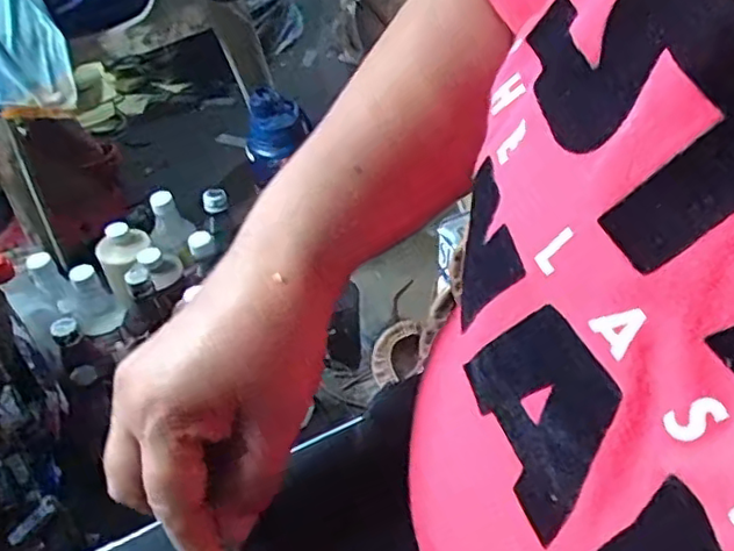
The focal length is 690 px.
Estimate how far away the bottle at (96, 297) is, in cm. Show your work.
Endpoints: (70, 270), (116, 330)
Actual size: about 9.5 cm
Apparent size = sqrt((116 - 70)^2 + (330 - 270)^2) = 76 px
Distance from the camera = focal length * actual size / apparent size = 690 * 9.5 / 76 = 86.2 cm
